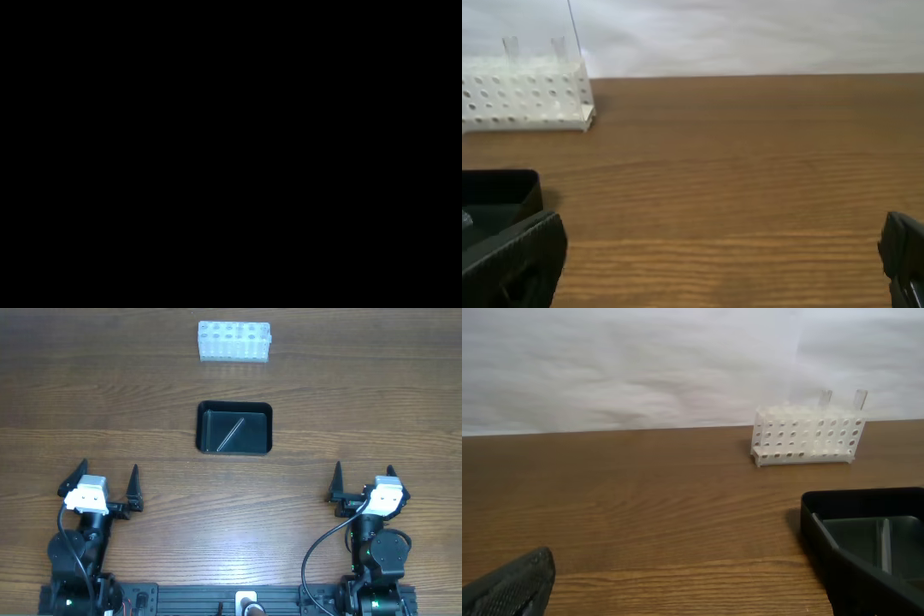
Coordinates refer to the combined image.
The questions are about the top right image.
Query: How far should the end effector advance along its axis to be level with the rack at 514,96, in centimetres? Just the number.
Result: 32.6
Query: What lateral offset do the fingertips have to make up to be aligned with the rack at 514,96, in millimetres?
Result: left by 283
